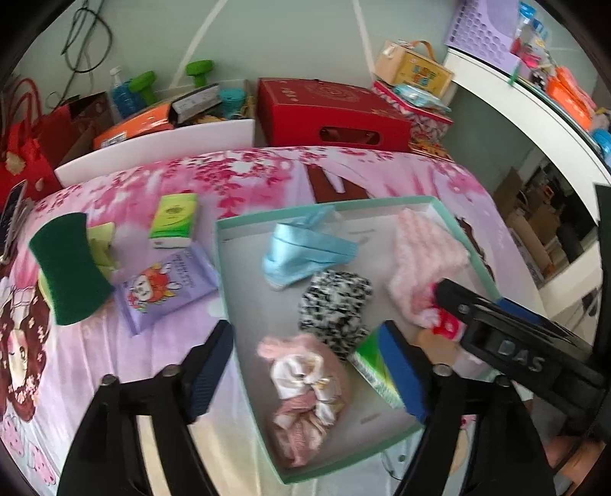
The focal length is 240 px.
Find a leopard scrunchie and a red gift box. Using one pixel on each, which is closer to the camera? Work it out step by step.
Leopard scrunchie: pixel (336, 301), depth ~ 16.6 cm
Red gift box: pixel (328, 114), depth ~ 38.5 cm
Comparison: 16.6 < 38.5
Closer: leopard scrunchie
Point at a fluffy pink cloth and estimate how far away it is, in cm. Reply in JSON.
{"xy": [427, 260], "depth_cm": 21.0}
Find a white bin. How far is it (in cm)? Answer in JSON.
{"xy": [160, 145], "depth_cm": 28.9}
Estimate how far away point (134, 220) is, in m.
0.227
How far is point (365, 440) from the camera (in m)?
0.148
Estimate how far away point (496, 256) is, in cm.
28.2
